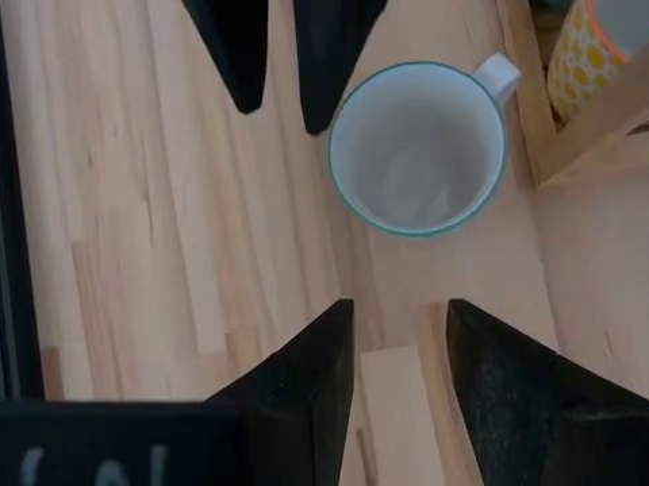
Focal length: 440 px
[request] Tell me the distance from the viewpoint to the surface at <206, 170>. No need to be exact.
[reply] approx. 35 centimetres
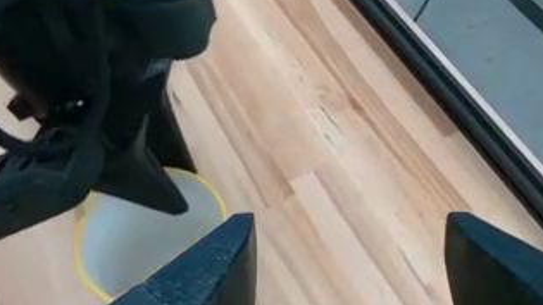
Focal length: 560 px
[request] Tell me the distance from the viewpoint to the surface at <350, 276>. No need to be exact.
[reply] approx. 41 centimetres
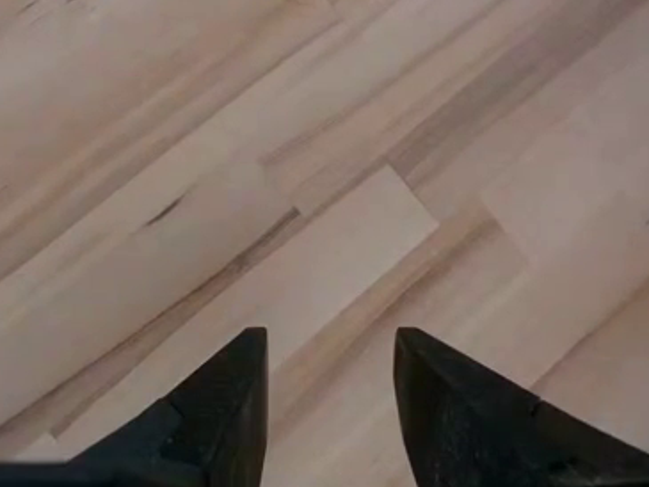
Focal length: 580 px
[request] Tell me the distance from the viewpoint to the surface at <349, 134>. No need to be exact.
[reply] approx. 29 centimetres
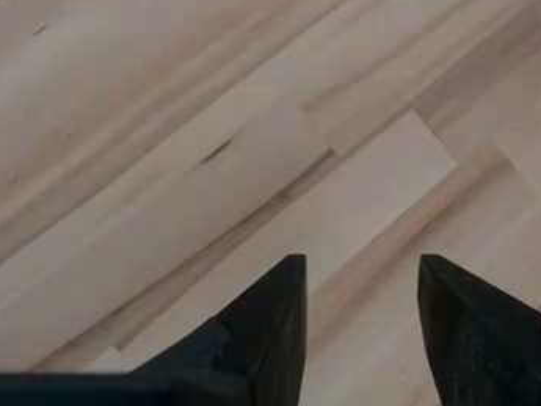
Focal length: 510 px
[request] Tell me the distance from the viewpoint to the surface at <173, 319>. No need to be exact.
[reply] approx. 27 centimetres
